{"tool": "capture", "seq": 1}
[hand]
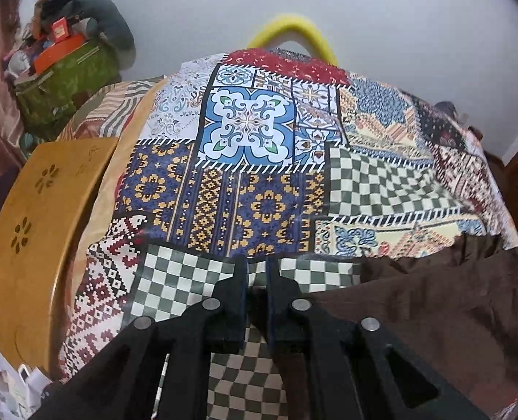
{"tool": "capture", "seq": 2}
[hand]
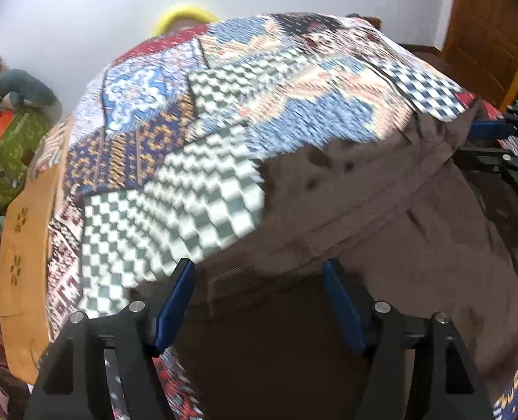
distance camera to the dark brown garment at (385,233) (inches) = 4.7
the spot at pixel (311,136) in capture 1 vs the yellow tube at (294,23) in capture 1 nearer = spot at pixel (311,136) in capture 1
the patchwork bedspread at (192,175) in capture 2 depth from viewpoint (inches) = 8.2
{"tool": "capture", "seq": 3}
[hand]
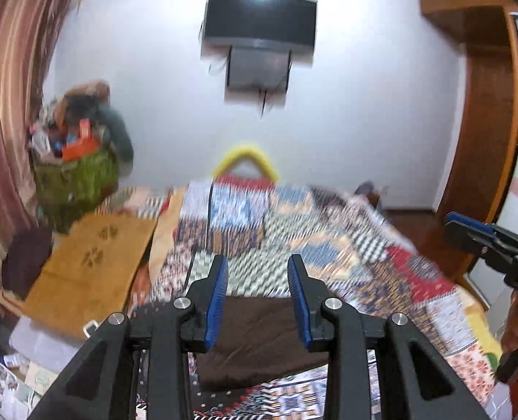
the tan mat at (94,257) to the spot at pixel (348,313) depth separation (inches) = 17.8
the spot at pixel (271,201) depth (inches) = 33.0
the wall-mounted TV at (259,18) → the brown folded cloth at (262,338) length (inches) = 63.2
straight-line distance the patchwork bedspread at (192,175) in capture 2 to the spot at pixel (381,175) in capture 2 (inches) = 6.5
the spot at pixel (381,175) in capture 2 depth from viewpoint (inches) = 5.3
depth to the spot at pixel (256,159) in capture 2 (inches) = 7.1
